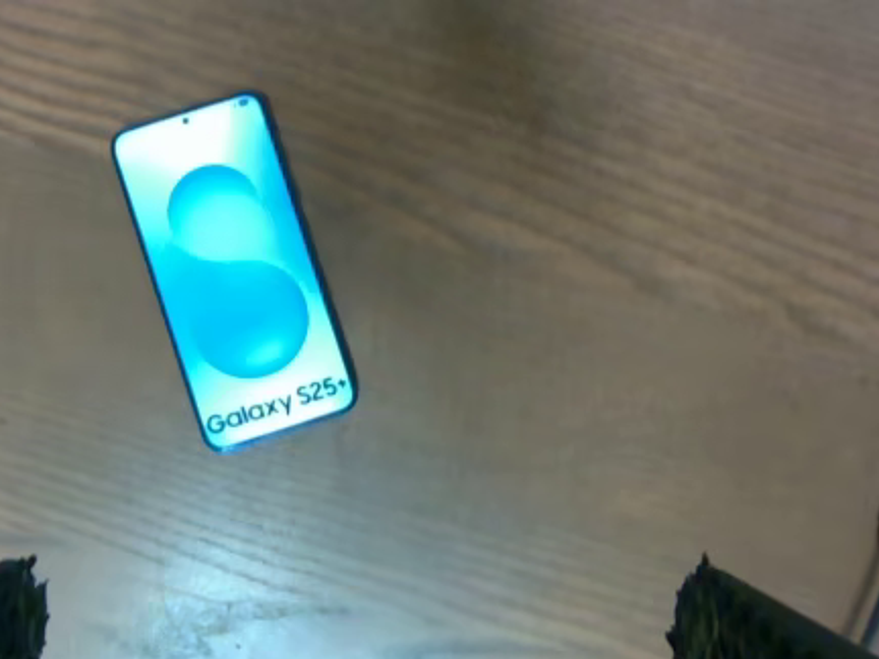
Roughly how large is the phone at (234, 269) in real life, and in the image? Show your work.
Real span ≈ 15.6 cm
Opposite edges: (183, 110), (286, 427)
Span in the image = sqrt((286 - 183)^2 + (427 - 110)^2) = 333 px
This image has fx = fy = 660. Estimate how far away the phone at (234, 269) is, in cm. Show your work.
Depth = focal length * real span / span in the image = 660 * 15.6 / 333 = 30.9 cm
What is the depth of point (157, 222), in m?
0.306
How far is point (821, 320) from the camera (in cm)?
32.8
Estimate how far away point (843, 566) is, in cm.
32.7
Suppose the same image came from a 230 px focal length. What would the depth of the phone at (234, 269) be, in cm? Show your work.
Depth = focal length * real span / span in the image = 230 * 15.6 / 333 = 10.8 cm
